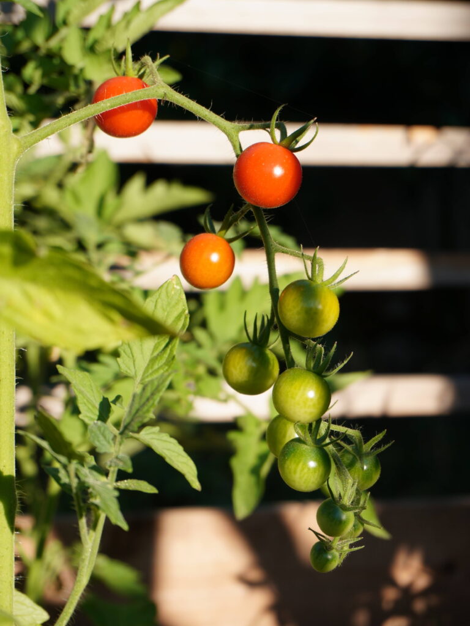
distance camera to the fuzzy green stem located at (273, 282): 36.0 cm
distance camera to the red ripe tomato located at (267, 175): 35.5 cm
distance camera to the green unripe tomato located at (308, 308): 34.2 cm
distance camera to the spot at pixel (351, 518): 34.3 cm
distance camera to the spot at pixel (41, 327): 25.7 cm
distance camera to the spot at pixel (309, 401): 33.5 cm
